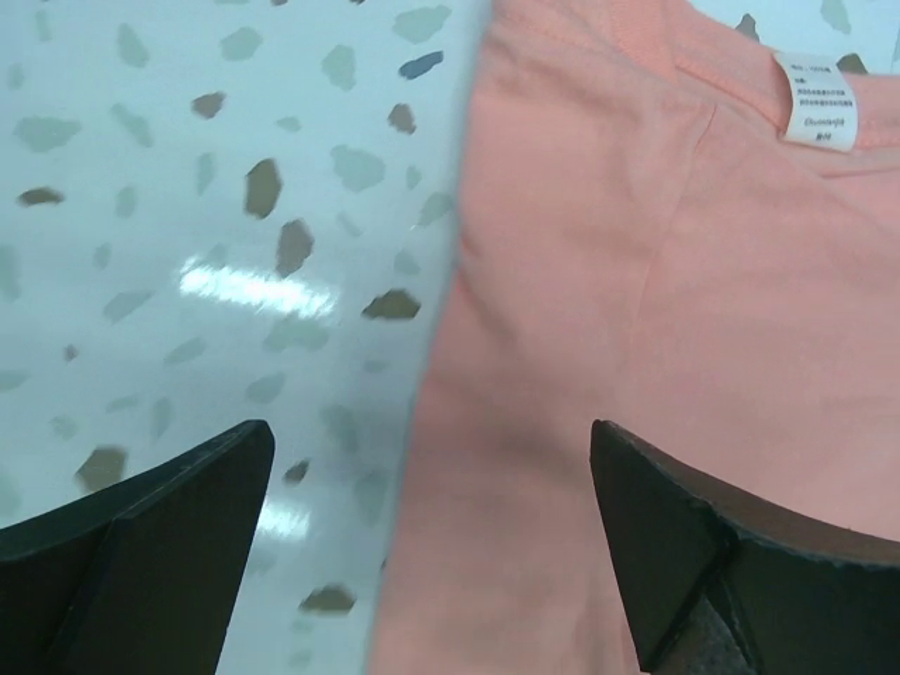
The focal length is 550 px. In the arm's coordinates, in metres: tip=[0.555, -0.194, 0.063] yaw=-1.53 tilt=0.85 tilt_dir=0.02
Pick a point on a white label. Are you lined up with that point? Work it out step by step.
White label: at (826, 113)
Spot straight below the gripper: (429, 412)
Gap right in the image ≈ 0.142 m
Gap up in the image ≈ 0.108 m
Image right, in the arm's axes = (cos(yaw), sin(yaw)) = (cos(-1.53), sin(-1.53)) = (0.041, -0.999)
Image up, in the arm's axes = (-sin(yaw), cos(yaw)) = (0.999, 0.041)
Move = gap right × image right + gap up × image up = 0.142 × (0.041, -0.999) + 0.108 × (0.999, 0.041) = (0.114, -0.137) m
Target = tip + move = (0.555, -0.194) + (0.114, -0.137) = (0.669, -0.331) m
Length of the move = √(0.114² + (-0.137)²) = 0.178 m
Lined up (within 0.02 m)? 0.178 ≥ 0.02, so no
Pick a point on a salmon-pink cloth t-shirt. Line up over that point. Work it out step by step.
Salmon-pink cloth t-shirt: at (679, 274)
Spot straight below the gripper: (429, 412)
Gap right in the image ≈ 0.088 m
Gap up in the image ≈ 0.049 m
Image right, in the arm's axes = (cos(yaw), sin(yaw)) = (cos(-1.53), sin(-1.53)) = (0.041, -0.999)
Image up, in the arm's axes = (-sin(yaw), cos(yaw)) = (0.999, 0.041)
Move = gap right × image right + gap up × image up = 0.088 × (0.041, -0.999) + 0.049 × (0.999, 0.041) = (0.053, -0.086) m
Target = tip + move = (0.555, -0.194) + (0.053, -0.086) = (0.608, -0.280) m
Length of the move = √(0.053² + (-0.086)²) = 0.101 m
Lined up to begin with (within 0.02 m)? 0.101 ≥ 0.02, so no
